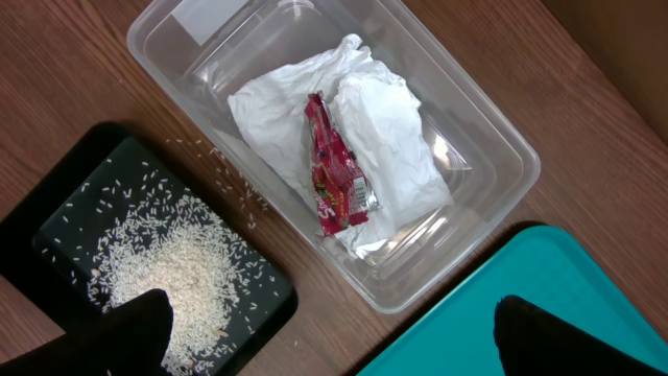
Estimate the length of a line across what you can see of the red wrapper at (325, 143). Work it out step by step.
Physical size ≈ 12.9 cm
Edge pixels: (309, 95), (352, 224)
Size in pixels = √((352 - 309)² + (224 - 95)²) = 136 px
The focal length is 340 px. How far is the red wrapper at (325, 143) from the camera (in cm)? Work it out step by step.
Depth = focal length · physical size / size in pixels = 340 · 12.9 / 136 = 32.2 cm
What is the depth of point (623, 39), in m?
0.349
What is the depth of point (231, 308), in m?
0.367
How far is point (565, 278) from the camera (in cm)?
38.4
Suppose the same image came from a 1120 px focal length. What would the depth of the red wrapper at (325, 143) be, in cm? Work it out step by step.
Depth = focal length · physical size / size in pixels = 1120 · 12.9 / 136 = 106.2 cm
